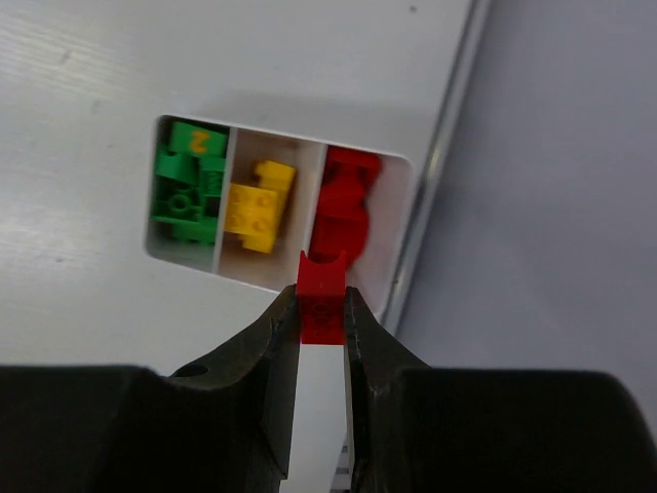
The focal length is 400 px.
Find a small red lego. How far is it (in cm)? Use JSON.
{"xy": [322, 309], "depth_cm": 11.6}
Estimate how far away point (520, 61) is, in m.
0.312
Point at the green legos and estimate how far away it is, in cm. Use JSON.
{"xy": [188, 185], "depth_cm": 28.4}
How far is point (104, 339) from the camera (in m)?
0.337
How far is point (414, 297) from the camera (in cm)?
41.1
